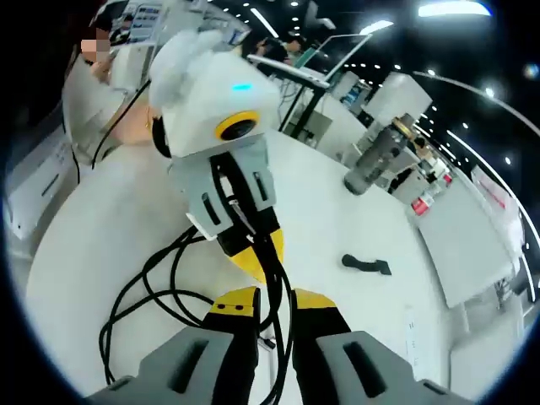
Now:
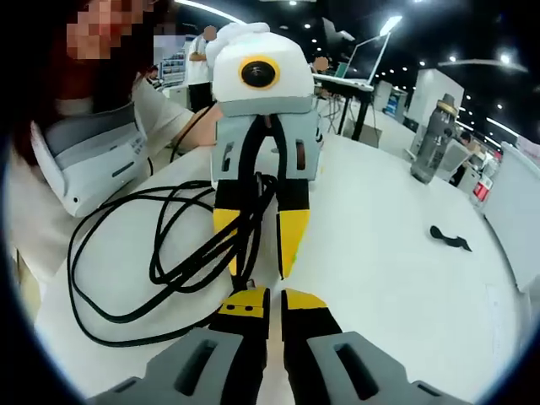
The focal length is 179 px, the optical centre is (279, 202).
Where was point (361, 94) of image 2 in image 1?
[316, 89]
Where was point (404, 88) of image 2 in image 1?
[370, 83]
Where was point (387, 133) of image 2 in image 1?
[337, 124]
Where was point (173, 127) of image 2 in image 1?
[102, 120]
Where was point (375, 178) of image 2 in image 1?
[298, 190]
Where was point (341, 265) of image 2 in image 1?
hidden
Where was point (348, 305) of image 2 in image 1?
hidden
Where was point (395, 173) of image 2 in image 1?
[325, 182]
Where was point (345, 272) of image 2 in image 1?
hidden
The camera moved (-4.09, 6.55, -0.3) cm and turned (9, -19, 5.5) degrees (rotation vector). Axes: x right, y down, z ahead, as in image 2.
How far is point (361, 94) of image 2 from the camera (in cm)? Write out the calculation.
Match in image 1: (316, 89)
Lens distortion: too large to triangulate
Depth by eye: about 54.5 cm
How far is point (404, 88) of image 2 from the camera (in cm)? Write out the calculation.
Match in image 1: (370, 83)
Lens distortion: too large to triangulate
Depth by eye: about 346.8 cm
